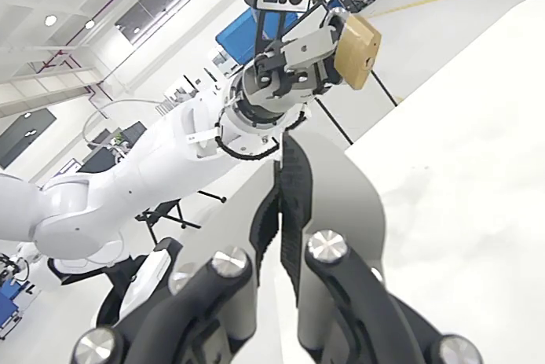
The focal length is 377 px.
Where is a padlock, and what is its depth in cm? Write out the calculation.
Location: (356, 49)
Edges: (345, 81), (367, 21)
Apparent size = sqrt((367 - 345)**2 + (81 - 21)**2) = 64 px
Real size ~ 4.6 cm
Distance = focal length * real size / apparent size = 377 * 4.6 / 64 = 27.1 cm
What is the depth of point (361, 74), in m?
0.284
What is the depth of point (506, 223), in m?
0.317
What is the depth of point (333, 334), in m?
0.082
